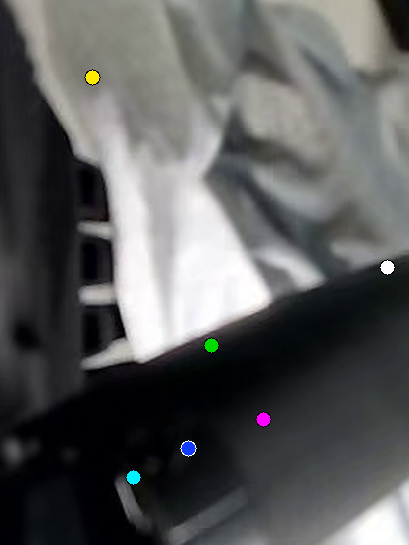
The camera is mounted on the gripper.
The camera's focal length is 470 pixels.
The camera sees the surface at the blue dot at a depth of 6.2 cm.
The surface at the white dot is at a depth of 9.2 cm.
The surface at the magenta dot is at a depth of 6.7 cm.
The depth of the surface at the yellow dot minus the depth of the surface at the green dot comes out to 8.8 cm.
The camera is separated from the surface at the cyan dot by 6.0 cm.
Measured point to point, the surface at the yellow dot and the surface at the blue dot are 14.0 cm apart.
